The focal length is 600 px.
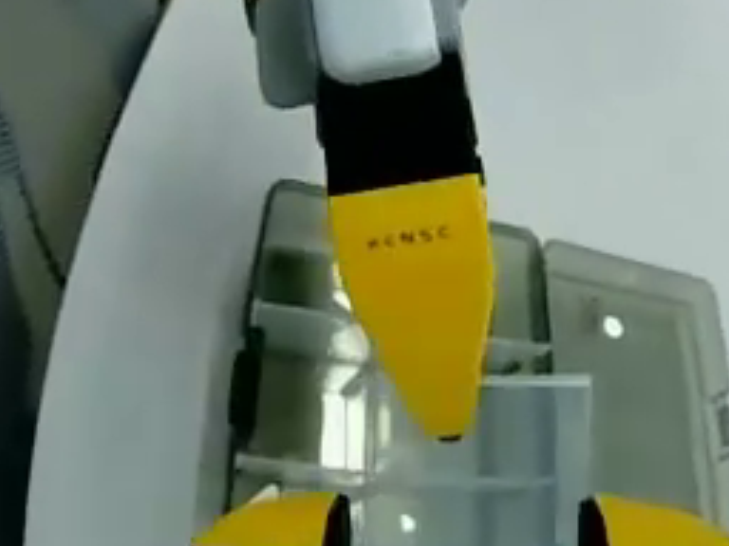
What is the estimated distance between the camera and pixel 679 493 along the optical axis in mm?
239

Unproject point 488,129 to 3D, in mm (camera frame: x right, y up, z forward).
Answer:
(70, 82, 333)

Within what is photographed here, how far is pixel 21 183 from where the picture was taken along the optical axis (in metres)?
0.27

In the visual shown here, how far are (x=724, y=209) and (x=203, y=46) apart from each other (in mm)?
355

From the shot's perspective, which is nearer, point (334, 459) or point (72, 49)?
point (334, 459)

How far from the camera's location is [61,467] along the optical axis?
208 mm

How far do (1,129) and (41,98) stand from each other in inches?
1.07

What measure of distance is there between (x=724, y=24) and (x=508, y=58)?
314 millimetres

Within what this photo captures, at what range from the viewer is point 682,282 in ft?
0.93

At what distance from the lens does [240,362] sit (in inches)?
8.04

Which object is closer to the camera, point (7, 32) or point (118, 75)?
point (7, 32)

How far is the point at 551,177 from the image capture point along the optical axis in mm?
331

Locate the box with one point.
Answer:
(408, 490)

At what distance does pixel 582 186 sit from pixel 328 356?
0.20 metres

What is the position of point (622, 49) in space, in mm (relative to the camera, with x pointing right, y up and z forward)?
(194, 172, 409)

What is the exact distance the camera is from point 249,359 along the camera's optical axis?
0.20 meters

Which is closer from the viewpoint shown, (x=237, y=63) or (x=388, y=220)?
(x=388, y=220)

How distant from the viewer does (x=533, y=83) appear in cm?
36.1
